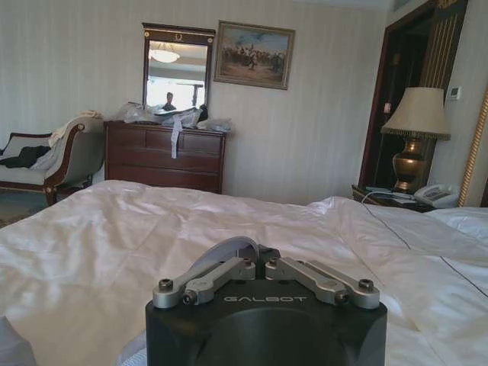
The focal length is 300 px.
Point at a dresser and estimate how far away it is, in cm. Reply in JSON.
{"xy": [138, 154], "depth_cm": 290.5}
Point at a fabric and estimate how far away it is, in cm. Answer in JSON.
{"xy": [29, 154], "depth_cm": 286.0}
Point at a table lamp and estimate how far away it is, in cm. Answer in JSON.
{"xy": [417, 120], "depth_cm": 194.8}
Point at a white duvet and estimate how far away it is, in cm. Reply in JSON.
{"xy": [84, 263], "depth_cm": 68.7}
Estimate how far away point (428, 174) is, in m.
2.259
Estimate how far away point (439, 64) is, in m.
2.235
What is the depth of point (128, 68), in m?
3.209
